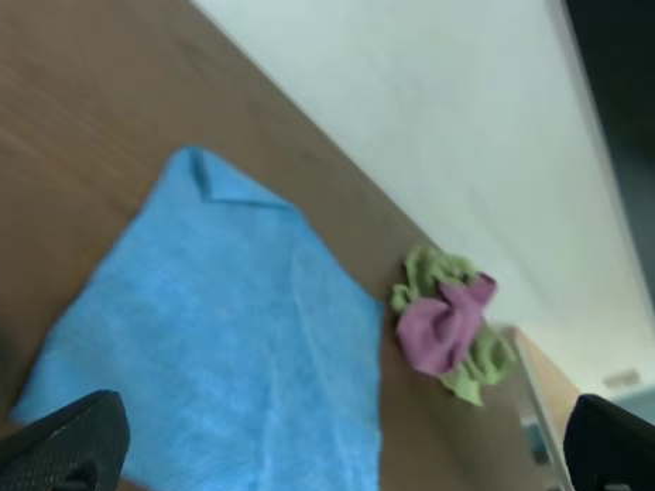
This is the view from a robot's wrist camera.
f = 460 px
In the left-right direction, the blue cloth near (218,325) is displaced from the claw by 90 millimeters left.
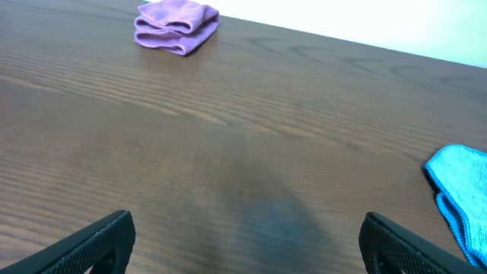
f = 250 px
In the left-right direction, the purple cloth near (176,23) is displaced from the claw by 113 millimeters left.
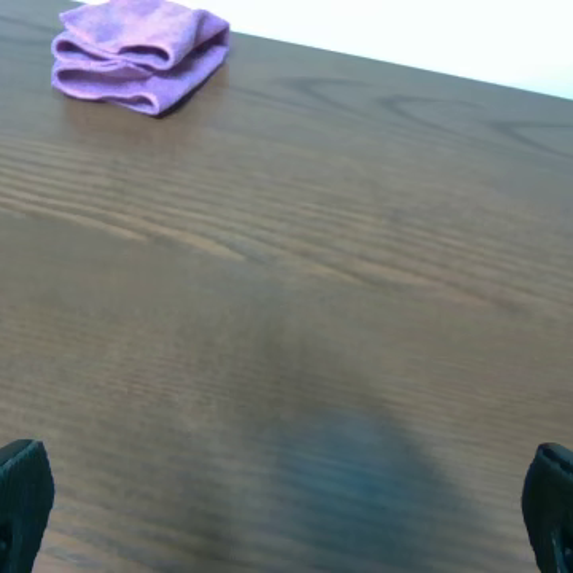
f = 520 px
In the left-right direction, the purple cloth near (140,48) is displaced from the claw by 113 millimeters left.
